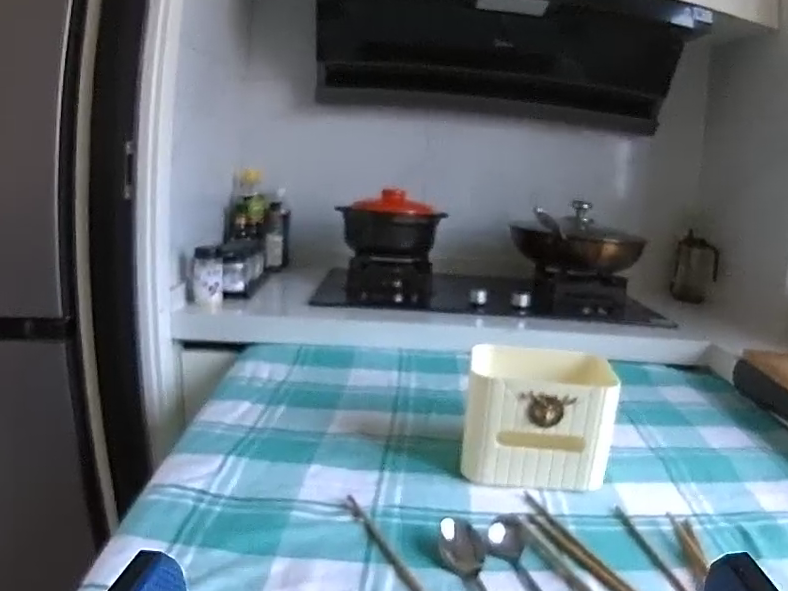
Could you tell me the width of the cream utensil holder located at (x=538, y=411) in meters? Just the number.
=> 0.16
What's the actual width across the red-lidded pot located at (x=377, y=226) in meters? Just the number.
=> 0.20
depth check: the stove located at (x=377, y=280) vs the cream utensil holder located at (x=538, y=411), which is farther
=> stove
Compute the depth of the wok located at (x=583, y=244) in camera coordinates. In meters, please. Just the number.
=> 1.26
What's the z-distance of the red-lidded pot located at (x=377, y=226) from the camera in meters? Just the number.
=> 1.28
